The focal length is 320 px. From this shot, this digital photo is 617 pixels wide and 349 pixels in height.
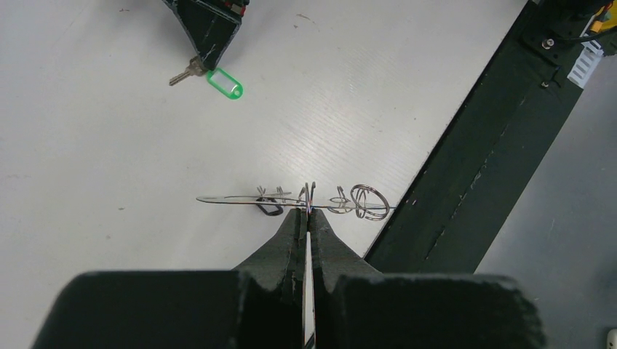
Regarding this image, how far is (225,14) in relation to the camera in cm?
30.4

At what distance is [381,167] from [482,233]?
15.9cm

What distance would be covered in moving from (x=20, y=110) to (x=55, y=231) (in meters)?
0.14

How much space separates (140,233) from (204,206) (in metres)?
0.08

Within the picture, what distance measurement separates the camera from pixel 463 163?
0.41 metres

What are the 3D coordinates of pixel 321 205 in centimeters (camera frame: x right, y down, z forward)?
(1.1, 3.5, 38.8)

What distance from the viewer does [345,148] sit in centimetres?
39.4

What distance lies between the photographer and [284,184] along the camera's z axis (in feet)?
1.26

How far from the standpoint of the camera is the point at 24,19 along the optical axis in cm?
36.3

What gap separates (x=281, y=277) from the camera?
7.1 cm

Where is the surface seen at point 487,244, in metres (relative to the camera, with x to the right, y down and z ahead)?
(0.226, 0.088, 0.408)

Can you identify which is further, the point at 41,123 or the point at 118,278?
the point at 41,123

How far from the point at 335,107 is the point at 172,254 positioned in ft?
0.86

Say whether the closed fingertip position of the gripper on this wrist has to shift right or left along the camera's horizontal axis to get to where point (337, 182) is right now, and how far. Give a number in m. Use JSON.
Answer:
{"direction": "right", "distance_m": 0.032}

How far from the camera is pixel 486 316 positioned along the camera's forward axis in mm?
31

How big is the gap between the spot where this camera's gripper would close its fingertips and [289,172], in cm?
23.9

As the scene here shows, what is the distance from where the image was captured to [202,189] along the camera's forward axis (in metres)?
0.38

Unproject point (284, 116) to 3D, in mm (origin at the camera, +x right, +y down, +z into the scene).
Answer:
(-35, -74, 388)

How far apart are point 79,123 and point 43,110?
1.69 inches

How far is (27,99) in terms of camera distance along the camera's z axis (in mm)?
360

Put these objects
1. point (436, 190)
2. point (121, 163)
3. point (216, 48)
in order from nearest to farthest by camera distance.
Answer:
point (216, 48)
point (121, 163)
point (436, 190)

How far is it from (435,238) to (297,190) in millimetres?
186

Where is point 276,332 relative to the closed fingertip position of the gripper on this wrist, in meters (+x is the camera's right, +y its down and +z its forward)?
(-0.005, 0.009, -0.094)

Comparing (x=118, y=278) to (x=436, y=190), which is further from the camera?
(x=436, y=190)

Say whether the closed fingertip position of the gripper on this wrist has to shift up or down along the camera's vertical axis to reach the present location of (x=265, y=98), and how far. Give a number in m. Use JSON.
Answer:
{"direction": "up", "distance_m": 0.114}

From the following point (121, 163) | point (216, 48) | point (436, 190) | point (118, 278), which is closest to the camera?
point (118, 278)
